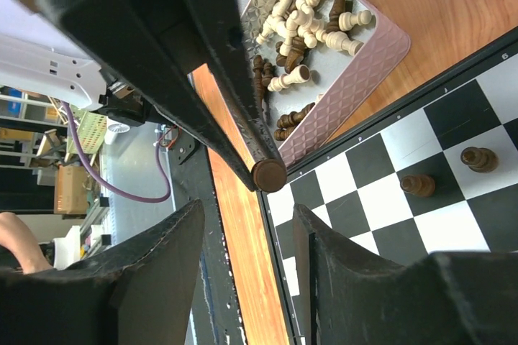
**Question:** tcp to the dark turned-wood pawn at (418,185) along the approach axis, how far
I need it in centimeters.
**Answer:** Roughly 3.8 centimeters.

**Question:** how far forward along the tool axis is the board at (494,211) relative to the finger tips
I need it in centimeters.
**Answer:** 1.8 centimeters or so.

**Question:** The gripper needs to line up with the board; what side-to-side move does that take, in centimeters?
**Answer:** It comes to 14.7 centimeters to the right.

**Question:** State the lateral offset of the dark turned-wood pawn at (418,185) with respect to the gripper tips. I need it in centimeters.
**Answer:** Roughly 10.8 centimeters to the right.

